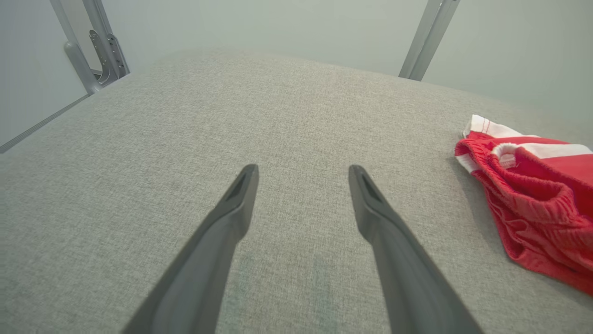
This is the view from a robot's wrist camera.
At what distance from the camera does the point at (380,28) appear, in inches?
23.7 inches.

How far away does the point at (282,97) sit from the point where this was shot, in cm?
28.4 centimeters.

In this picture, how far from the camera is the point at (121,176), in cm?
18.3 centimeters.

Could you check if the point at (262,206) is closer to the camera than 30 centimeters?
Yes.

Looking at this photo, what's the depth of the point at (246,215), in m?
0.082 meters.

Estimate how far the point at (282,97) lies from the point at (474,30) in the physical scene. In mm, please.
607 millimeters.

